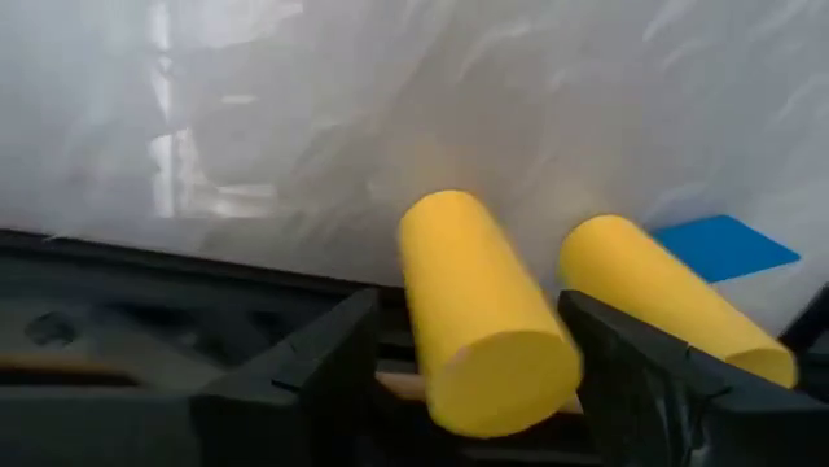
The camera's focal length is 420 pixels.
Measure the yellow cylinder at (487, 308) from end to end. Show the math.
Real span ≈ 6.5 cm
Edges: (463, 192), (514, 433)
Span in pixels = √((514 - 463)² + (433 - 192)²) = 246 px
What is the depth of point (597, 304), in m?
0.09
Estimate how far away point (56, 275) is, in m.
0.10
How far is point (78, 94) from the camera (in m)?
0.10
